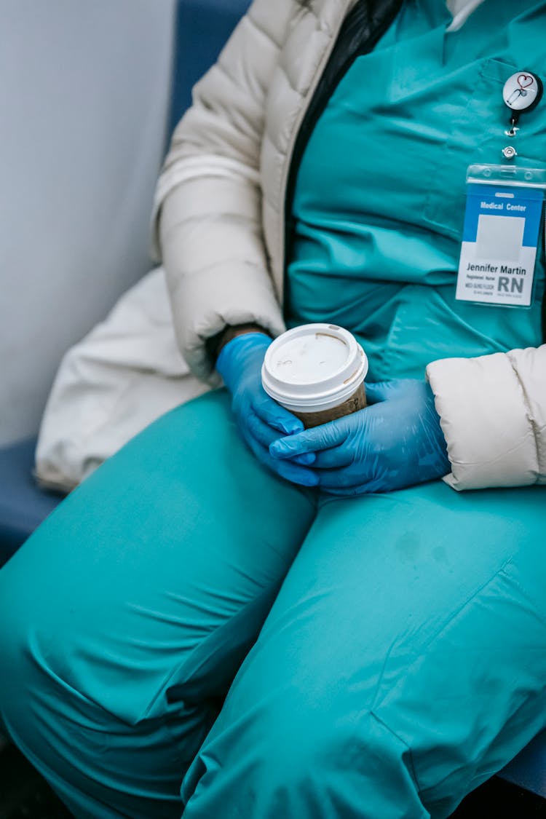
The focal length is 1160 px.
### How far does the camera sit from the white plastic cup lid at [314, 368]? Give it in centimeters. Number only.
100.6

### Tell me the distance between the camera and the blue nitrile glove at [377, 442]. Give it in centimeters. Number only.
102.7

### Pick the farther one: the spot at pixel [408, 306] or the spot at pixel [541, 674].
spot at pixel [408, 306]

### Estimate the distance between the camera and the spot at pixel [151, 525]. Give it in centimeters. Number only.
106.7

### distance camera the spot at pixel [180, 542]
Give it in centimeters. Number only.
105.5

